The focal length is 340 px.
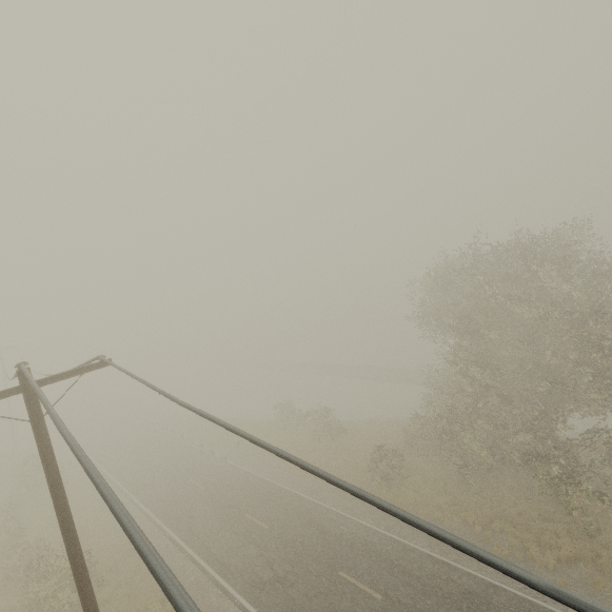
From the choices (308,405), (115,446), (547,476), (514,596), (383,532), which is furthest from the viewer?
(308,405)

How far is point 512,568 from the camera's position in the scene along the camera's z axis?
1.80m

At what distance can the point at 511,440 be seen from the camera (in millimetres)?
18102

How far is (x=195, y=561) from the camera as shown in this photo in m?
17.6

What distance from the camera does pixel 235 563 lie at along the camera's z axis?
1709cm

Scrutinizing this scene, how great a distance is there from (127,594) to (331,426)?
17762 millimetres

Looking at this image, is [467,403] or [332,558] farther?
[467,403]

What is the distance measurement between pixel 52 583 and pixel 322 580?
1168cm

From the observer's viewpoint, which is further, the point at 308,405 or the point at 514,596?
the point at 308,405

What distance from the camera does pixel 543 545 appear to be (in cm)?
1654

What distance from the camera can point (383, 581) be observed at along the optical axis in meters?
15.0

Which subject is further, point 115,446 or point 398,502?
point 115,446

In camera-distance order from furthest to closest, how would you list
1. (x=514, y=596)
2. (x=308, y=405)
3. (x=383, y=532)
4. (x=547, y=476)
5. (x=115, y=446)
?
(x=308, y=405)
(x=115, y=446)
(x=383, y=532)
(x=547, y=476)
(x=514, y=596)

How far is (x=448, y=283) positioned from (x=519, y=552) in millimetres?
13844

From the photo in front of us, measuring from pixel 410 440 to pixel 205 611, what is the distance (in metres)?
17.6

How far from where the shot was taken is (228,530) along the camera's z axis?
19609 mm
